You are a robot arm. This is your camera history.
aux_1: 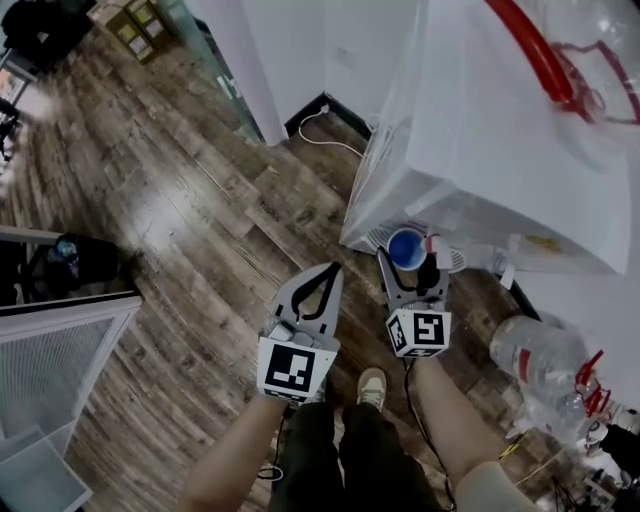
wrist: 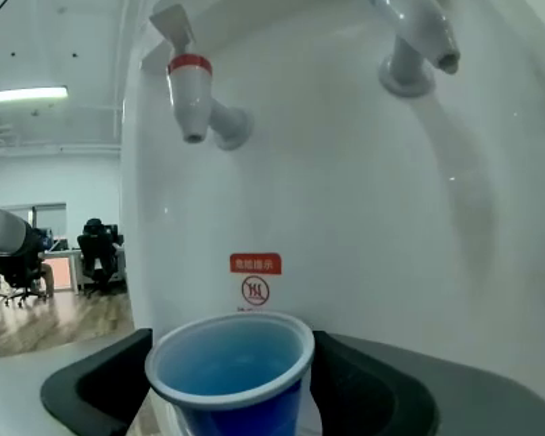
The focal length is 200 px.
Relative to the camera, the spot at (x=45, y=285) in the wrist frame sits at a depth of 1.95 metres.
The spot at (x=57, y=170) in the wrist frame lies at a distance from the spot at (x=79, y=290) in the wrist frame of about 2.42 metres.
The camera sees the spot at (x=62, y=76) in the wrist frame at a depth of 1.84 metres.
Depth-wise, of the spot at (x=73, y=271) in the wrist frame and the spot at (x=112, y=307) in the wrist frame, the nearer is the spot at (x=112, y=307) in the wrist frame.
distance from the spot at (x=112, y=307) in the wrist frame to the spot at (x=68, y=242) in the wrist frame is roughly 2.18 metres
